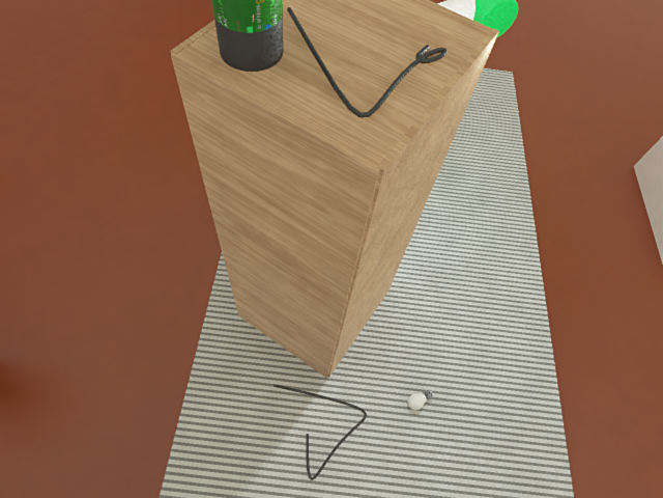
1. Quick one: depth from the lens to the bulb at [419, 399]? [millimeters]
898
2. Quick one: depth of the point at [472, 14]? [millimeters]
905
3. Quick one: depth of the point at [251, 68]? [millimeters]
426
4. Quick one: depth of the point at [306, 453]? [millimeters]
859
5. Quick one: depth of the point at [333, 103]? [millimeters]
416
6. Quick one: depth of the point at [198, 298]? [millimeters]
1901
